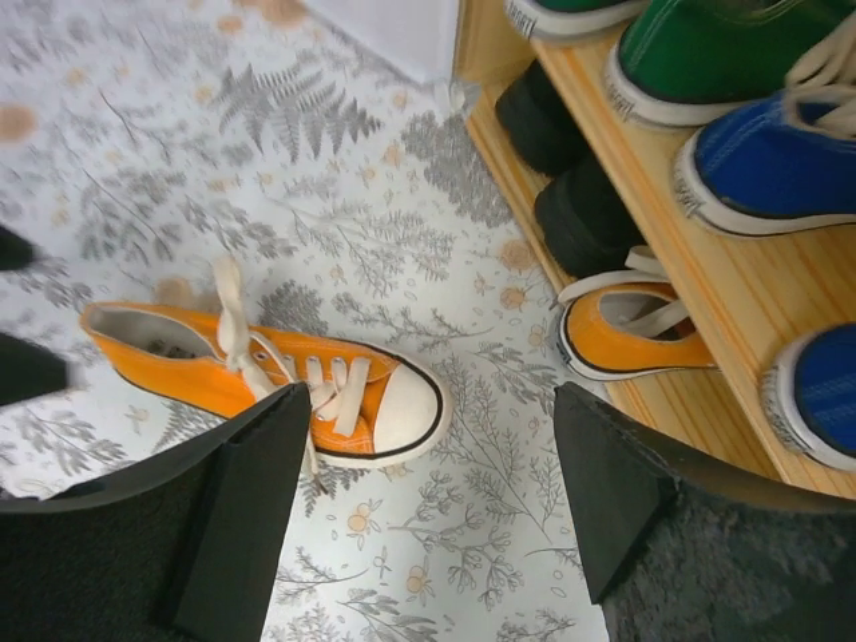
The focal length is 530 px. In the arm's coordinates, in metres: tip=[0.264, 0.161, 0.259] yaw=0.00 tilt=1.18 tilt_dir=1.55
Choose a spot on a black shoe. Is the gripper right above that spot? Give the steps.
Black shoe: pixel (545, 134)
Going straight down, the gripper lands at: (422, 450)
Gap right in the image: about 0.094 m
Gap up in the image: about 0.236 m
Image right, in the arm's axes = (cos(yaw), sin(yaw)) = (cos(0.00), sin(0.00)) = (1.000, 0.000)
Image up, in the arm's axes = (-sin(yaw), cos(yaw)) = (0.000, 1.000)
Move = gap right * image right + gap up * image up = 0.094 * (1.000, 0.000) + 0.236 * (0.000, 1.000) = (0.094, 0.236) m
New position = tip + move = (0.264, 0.161) + (0.094, 0.236) = (0.358, 0.397) m
Distance to move = sqrt(0.094^2 + 0.236^2) = 0.254 m
Lined up (within 0.02 m)? 0.254 >= 0.02, so no
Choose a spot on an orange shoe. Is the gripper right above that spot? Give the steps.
Orange shoe: pixel (381, 408)
Going straight down, the gripper lands at: (422, 450)
Gap right in the image: about -0.027 m
Gap up in the image: about 0.027 m
Image right, in the arm's axes = (cos(yaw), sin(yaw)) = (cos(0.00), sin(0.00)) = (1.000, 0.000)
Image up, in the arm's axes = (-sin(yaw), cos(yaw)) = (0.000, 1.000)
Move = gap right * image right + gap up * image up = -0.027 * (1.000, 0.000) + 0.027 * (0.000, 1.000) = (-0.027, 0.027) m
New position = tip + move = (0.264, 0.161) + (-0.027, 0.027) = (0.237, 0.188) m
Distance to move = sqrt((-0.027)^2 + 0.027^2) = 0.038 m
Lined up (within 0.02 m)? 0.038 >= 0.02, so no
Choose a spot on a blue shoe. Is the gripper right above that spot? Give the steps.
Blue shoe: pixel (809, 384)
Going straight down, the gripper lands at: (422, 450)
Gap right in the image: about 0.168 m
Gap up in the image: about 0.017 m
Image right, in the arm's axes = (cos(yaw), sin(yaw)) = (cos(0.00), sin(0.00)) = (1.000, 0.000)
Image up, in the arm's axes = (-sin(yaw), cos(yaw)) = (0.000, 1.000)
Move = gap right * image right + gap up * image up = 0.168 * (1.000, 0.000) + 0.017 * (0.000, 1.000) = (0.168, 0.017) m
New position = tip + move = (0.264, 0.161) + (0.168, 0.017) = (0.432, 0.178) m
Distance to move = sqrt(0.168^2 + 0.017^2) = 0.169 m
Lined up (within 0.02 m)? 0.169 >= 0.02, so no
